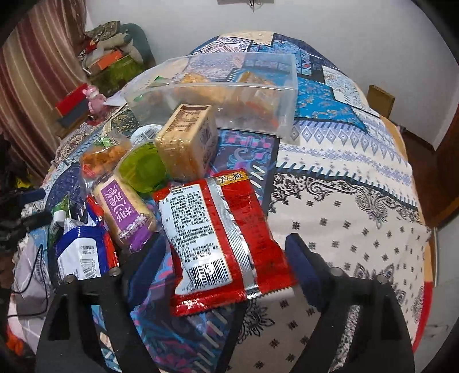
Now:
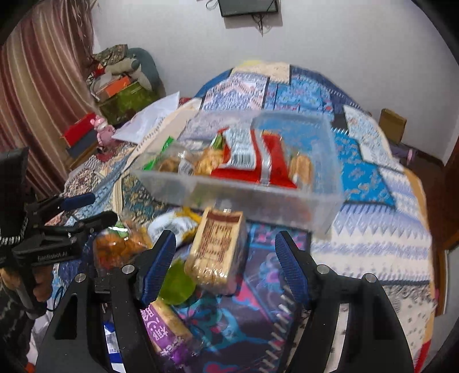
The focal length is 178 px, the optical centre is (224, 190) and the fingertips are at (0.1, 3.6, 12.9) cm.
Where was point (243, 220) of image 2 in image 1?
[212, 114]
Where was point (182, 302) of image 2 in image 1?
[149, 190]
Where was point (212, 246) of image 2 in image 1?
[181, 122]
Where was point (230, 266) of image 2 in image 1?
[195, 135]
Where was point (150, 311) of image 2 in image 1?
[119, 196]
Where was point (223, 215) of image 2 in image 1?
[194, 107]
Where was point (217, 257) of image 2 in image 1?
[184, 128]
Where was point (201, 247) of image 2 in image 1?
[172, 124]
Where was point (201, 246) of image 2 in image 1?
[172, 123]
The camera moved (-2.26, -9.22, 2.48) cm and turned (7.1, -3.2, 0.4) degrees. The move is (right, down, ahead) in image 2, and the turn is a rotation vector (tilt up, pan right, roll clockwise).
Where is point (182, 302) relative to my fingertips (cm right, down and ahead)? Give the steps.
Match in image 1: (149, 190)
Lens distortion: too large to triangulate
Estimated depth ≈ 14.7 cm
Right of the camera ≈ -4.1 cm
Down from the camera ≈ 11.1 cm
Offset = (right, down, depth) − fingertips = (-4.1, 11.1, 14.7) − (0.1, 3.6, 12.9) = (-4.2, 7.5, 1.8) cm
Between the fingers? no
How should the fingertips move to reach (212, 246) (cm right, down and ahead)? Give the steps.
Match in image 1: (181, 122)
Lens distortion: small
With the camera's turn undone = (181, 122) rotated by (-7.1, 3.2, -0.4) degrees = (192, 147)
Shift in y = 147 − 246 = -99 px
Pixels from centre = 147 − 190 = -43 px
Depth = (focal length × move down − pixels from centre × move ahead) ÷ shift = (178 × (-9.22) − (-43) × 2.48) ÷ (-99) = (-1641.16 − (-106.64)) ÷ (-99) = -1534.52 ÷ (-99) = 15.5 cm
Right of the camera = (x − centre x) × depth ÷ focal length = (212 − 224) × 15.5 ÷ 178 = -1.0 cm
Down from the camera = (y − centre y) × depth ÷ focal length = (246 − 190) × 15.5 ÷ 178 = 4.9 cm
Offset = (right, down, depth) − fingertips = (-1.0, 4.9, 15.5) − (0.1, 3.6, 12.9) = (-1.1, 1.3, 2.6) cm
Between the fingers? no
